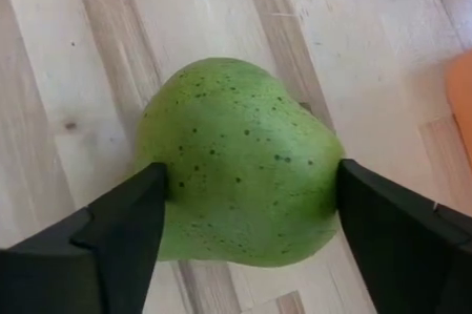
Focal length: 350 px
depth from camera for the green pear About 3.8 inches.
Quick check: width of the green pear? About 2.5 inches.
